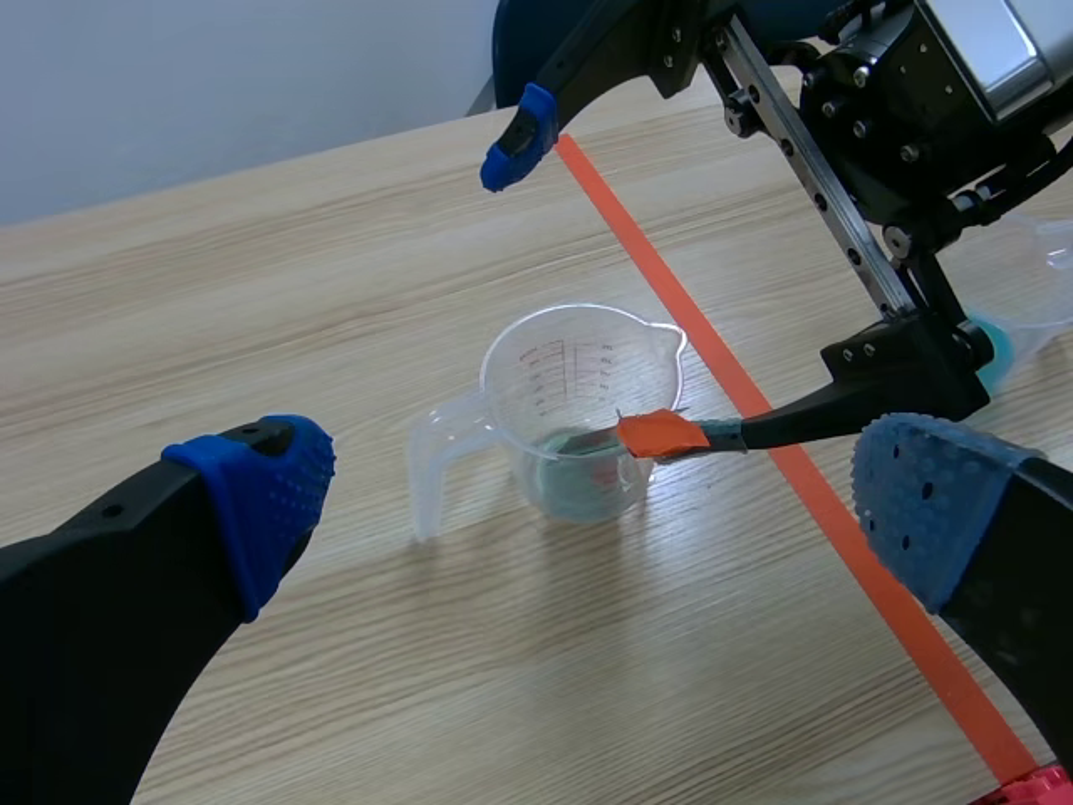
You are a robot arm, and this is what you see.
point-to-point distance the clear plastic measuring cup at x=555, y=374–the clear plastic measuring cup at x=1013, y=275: 27.1 cm.
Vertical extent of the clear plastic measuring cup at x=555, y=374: 8.3 cm.
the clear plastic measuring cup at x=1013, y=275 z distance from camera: 37.5 cm.
